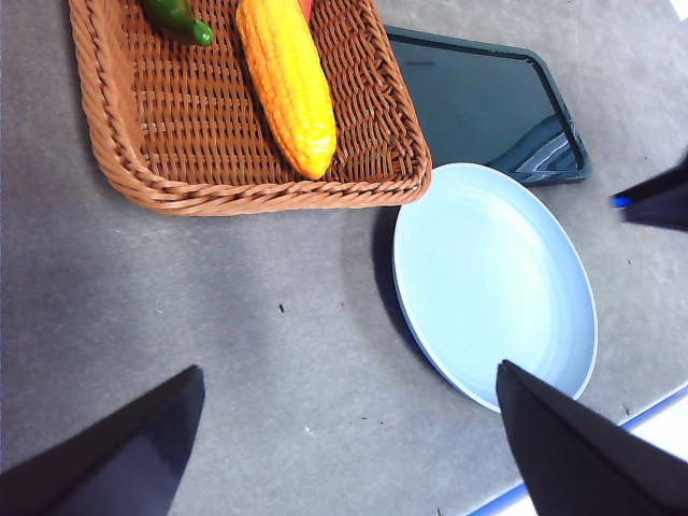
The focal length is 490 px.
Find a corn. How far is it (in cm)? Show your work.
Position in the image: (287, 80)
Edge pixels: (257, 94), (326, 79)
Apparent size = sqrt((326 - 257)**2 + (94 - 79)**2) = 71 px
True size ~ 4.5 cm
Depth = focal length * true size / apparent size = 490 * 4.5 / 71 = 31.1 cm
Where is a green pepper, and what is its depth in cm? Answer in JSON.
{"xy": [178, 16], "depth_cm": 28.9}
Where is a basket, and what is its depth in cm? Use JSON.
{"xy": [117, 161], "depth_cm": 21.3}
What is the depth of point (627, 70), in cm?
68.2
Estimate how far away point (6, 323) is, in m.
0.23
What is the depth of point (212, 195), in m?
0.23
